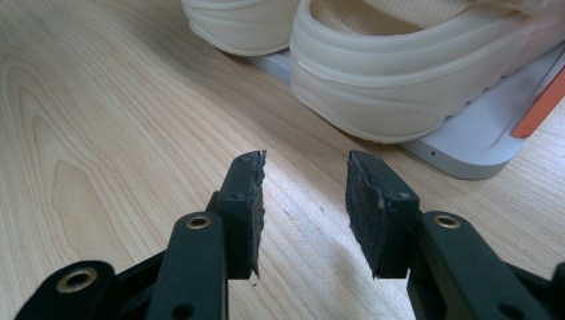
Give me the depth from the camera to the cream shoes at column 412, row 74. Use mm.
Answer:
111
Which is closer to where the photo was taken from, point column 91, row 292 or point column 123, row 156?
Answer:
point column 91, row 292
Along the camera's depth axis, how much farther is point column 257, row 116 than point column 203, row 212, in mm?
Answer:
114
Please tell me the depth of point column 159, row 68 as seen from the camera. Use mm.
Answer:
231
